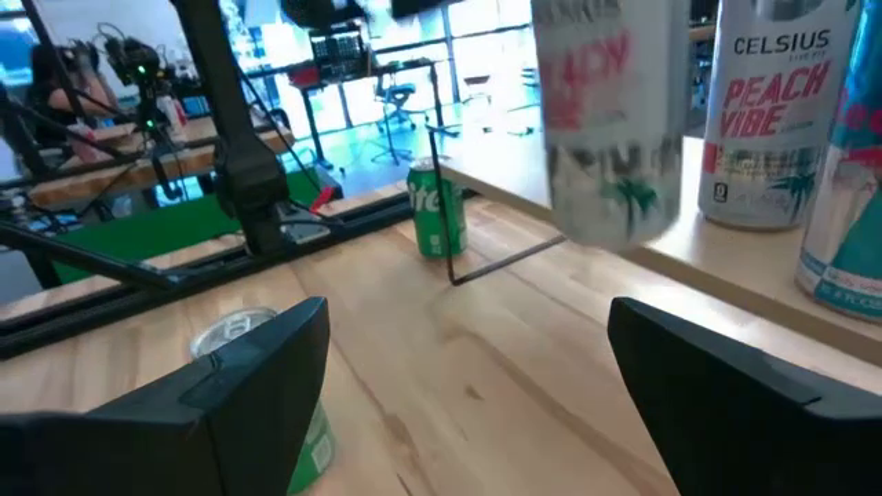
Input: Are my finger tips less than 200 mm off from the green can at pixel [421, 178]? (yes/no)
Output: no
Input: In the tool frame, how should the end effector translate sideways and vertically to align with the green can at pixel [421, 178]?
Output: 33 mm left, 53 mm down
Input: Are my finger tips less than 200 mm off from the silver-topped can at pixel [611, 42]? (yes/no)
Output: yes
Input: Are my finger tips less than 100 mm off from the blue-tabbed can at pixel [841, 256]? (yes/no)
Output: no
